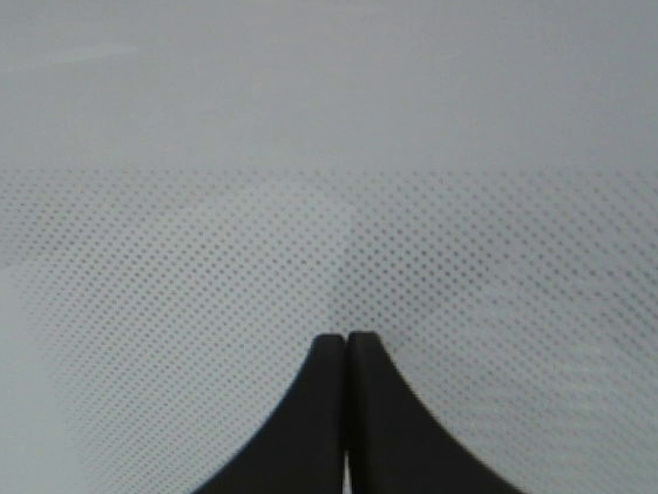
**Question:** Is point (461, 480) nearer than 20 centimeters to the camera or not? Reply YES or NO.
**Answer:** YES

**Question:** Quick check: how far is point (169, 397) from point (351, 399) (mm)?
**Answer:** About 87 millimeters apart.

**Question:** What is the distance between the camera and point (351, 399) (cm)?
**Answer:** Close to 9.8 centimeters.

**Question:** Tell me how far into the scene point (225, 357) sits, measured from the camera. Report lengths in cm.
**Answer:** I'd estimate 15.9 centimeters.

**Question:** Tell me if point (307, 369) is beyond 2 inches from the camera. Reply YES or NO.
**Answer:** YES

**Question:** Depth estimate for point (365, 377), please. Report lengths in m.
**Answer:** The camera is 0.097 meters from point (365, 377).

